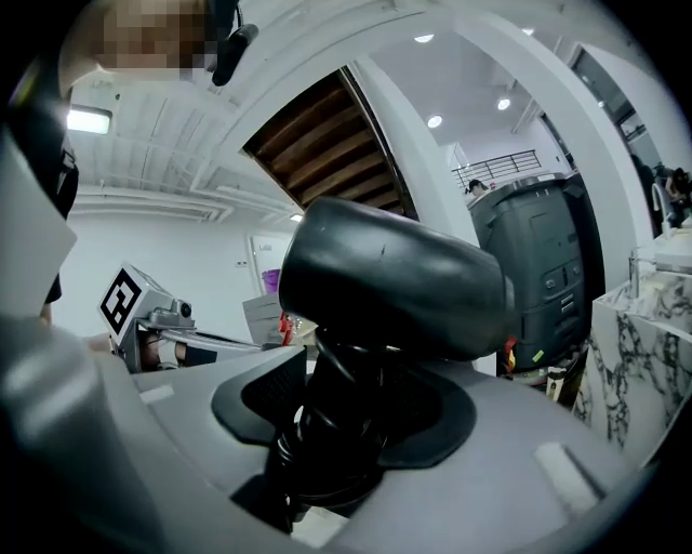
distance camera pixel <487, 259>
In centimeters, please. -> 6 cm
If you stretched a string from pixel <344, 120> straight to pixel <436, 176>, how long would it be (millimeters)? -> 1245 mm
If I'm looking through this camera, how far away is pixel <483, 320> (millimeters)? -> 58 mm
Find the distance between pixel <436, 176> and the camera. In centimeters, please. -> 61 cm
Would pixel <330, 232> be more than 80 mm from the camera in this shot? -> No
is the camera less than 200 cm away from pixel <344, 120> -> Yes
